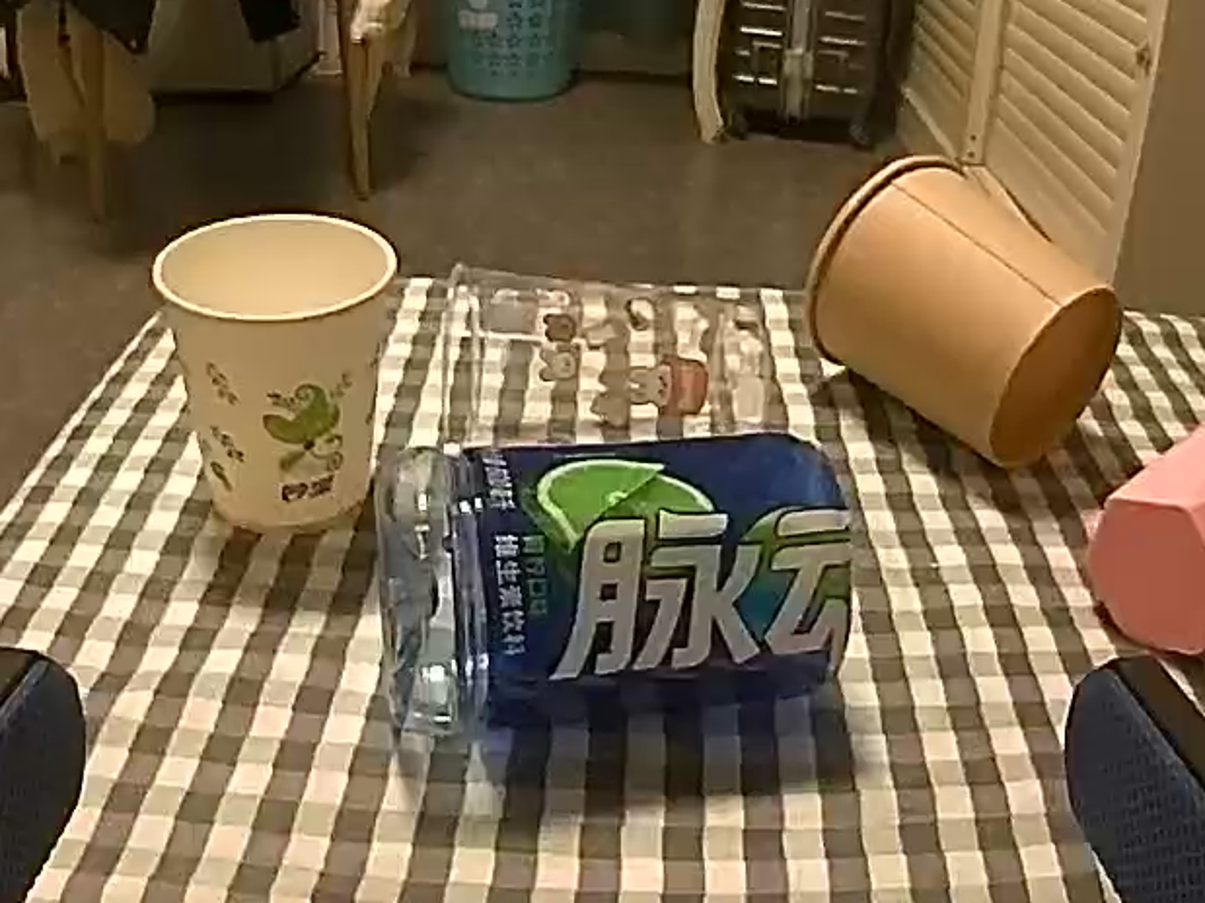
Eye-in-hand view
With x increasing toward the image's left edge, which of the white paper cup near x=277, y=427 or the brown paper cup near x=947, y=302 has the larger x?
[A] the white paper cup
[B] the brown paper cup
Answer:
A
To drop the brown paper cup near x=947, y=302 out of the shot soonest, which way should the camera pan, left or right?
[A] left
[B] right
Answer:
A
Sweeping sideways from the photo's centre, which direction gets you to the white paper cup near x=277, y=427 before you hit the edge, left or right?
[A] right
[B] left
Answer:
B
